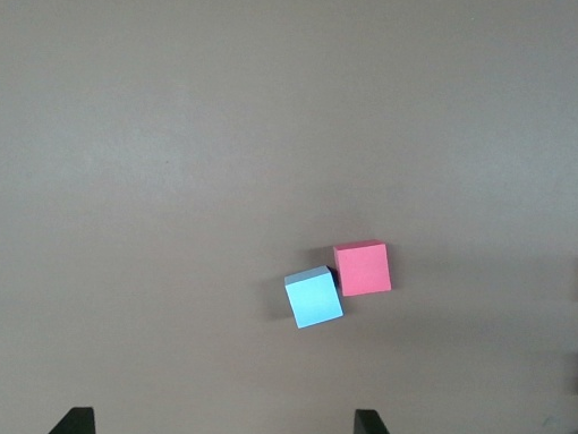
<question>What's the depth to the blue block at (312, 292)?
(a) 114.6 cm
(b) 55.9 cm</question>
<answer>(b)</answer>
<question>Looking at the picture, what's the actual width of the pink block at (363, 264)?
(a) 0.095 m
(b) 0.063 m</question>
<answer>(b)</answer>
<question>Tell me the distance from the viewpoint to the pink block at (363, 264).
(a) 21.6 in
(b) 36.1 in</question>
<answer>(a)</answer>
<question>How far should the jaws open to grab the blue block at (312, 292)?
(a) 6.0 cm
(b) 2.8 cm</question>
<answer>(a)</answer>
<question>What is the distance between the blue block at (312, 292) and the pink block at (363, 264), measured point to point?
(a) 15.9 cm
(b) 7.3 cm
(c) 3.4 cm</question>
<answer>(b)</answer>
